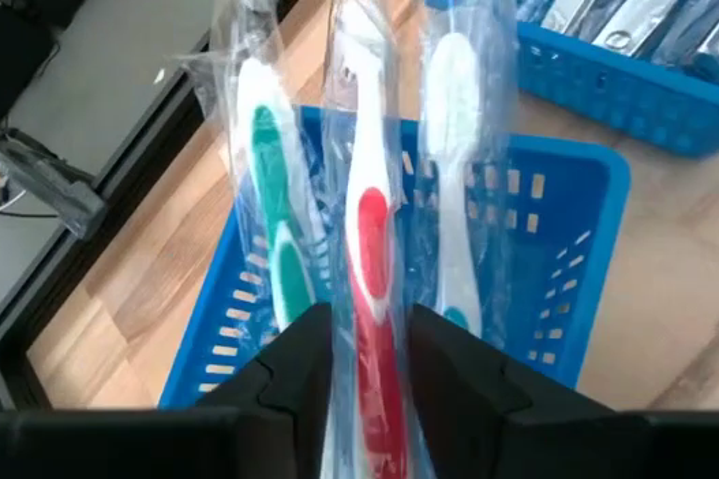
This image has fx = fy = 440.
### how far is the blue-white toothbrush at (456, 191) away from the gripper tips
A) 21 mm
B) 39 mm
B

